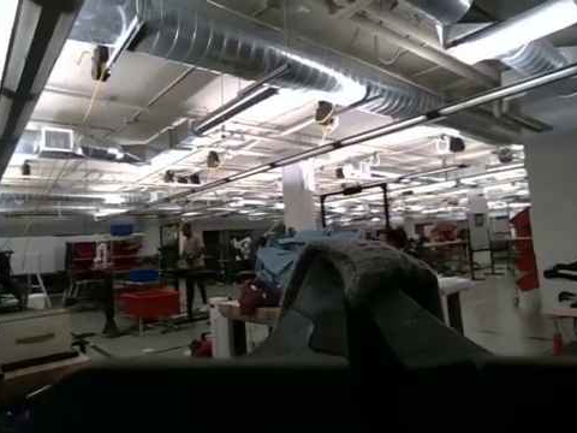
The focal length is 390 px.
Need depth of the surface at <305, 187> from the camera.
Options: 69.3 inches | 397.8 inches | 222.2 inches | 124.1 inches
222.2 inches
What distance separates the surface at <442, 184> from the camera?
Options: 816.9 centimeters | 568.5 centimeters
568.5 centimeters
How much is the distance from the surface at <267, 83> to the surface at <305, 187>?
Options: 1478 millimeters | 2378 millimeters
2378 millimeters
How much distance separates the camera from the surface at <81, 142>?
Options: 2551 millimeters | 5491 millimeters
5491 millimeters
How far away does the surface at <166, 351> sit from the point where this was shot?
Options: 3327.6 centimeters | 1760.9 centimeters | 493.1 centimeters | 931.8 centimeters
493.1 centimeters
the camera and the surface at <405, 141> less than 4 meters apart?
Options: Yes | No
No
